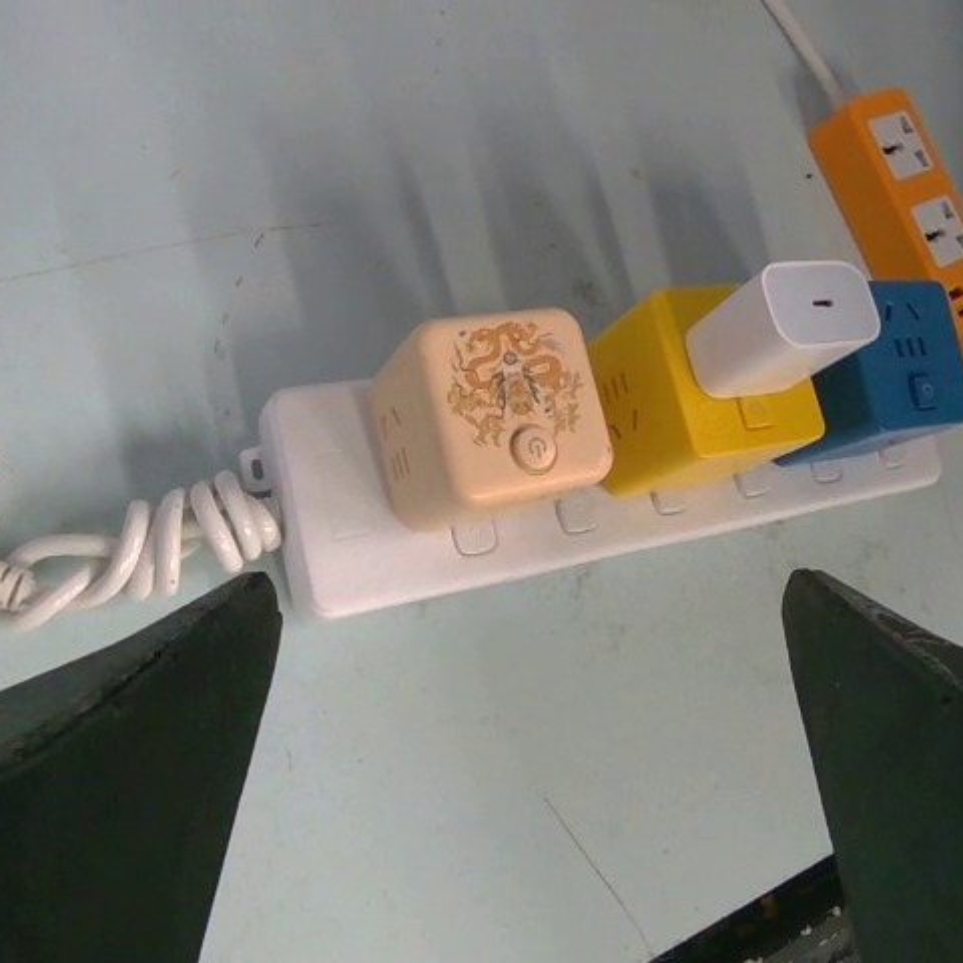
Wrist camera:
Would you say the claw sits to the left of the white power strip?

nope

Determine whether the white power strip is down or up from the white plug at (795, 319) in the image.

down

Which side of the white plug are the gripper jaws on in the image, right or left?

left

